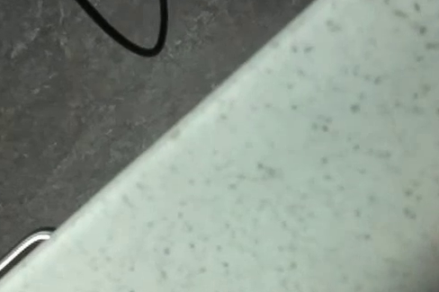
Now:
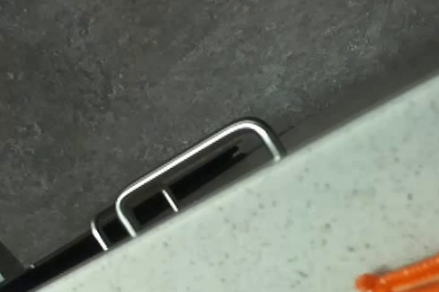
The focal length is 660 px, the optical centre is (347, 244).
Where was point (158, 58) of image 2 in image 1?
[33, 170]
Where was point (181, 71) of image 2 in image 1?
[58, 179]
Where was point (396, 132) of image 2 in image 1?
[94, 231]
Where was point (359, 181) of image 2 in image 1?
[75, 285]
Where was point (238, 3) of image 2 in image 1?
[104, 103]
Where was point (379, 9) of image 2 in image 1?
hidden
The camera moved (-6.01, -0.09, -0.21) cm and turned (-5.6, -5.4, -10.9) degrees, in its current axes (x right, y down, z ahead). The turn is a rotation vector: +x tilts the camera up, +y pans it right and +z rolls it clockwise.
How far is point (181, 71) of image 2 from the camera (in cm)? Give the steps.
In image 1: (58, 179)
Lens distortion: small
With the camera's turn undone = (58, 179) rotated by (5.6, 5.4, 10.9) degrees = (148, 70)
Shift in x = 148 − 181 = -33 px
Pixels from centre = 148 − 347 = -199 px
Depth = (focal length × move right − pixels from centre × move ahead) / shift = (660 × (-6.01) − (-199) × (-0.21)) / (-33) = (-3966.6 − 41.79) / (-33) = -4008.39 / (-33) = 121.5 cm
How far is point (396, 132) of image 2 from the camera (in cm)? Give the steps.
In image 1: (94, 231)
Lens distortion: small
With the camera's turn undone = (94, 231) rotated by (5.6, 5.4, 10.9) degrees = (173, 127)
Shift in x = 173 − 396 = -223 px
Pixels from centre = 173 − 347 = -174 px
Depth = (focal length × move right − pixels from centre × move ahead) / shift = (660 × (-6.01) − (-174) × (-0.21)) / (-223) = (-3966.6 − 36.54) / (-223) = -4003.14 / (-223) = 18.0 cm
